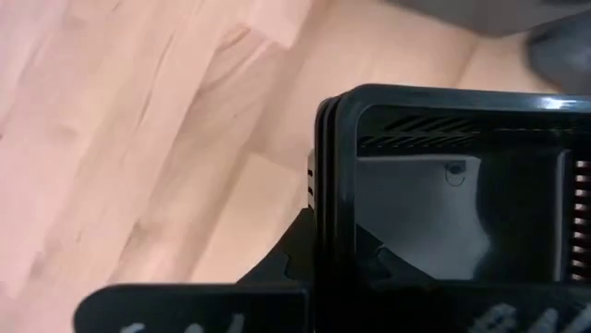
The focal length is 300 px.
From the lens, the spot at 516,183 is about 15.2 centimeters away.
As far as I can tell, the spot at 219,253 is 21.2 centimeters from the camera.
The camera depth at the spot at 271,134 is 21.6 centimeters.
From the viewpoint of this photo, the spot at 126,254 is 19.8 centimeters away.
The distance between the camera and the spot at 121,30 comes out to 19.2 centimeters.
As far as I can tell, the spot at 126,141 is 19.4 centimeters from the camera.
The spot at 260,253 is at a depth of 22.0 centimeters.
